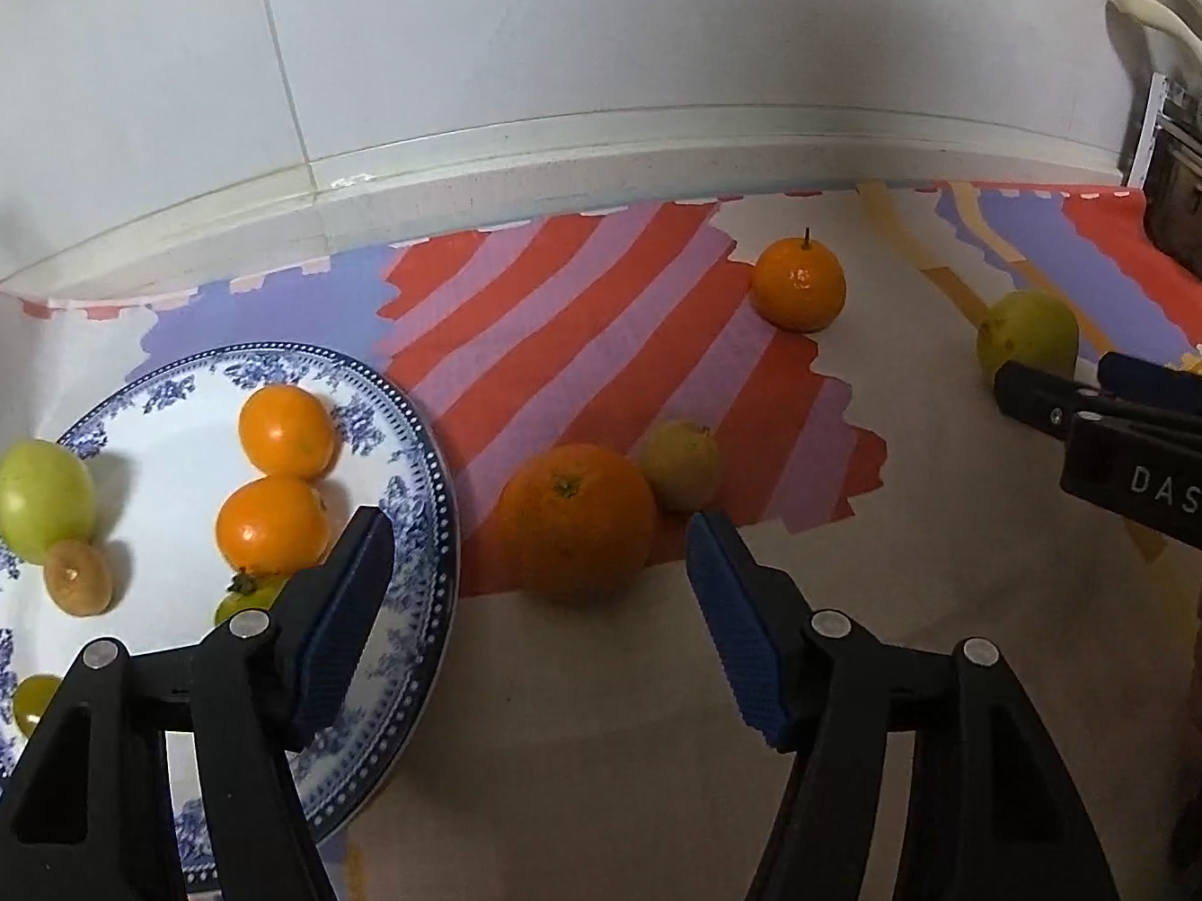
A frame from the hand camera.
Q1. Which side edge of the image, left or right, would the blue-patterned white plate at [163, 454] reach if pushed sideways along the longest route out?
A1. right

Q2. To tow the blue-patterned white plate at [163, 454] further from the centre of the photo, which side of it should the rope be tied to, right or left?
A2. left

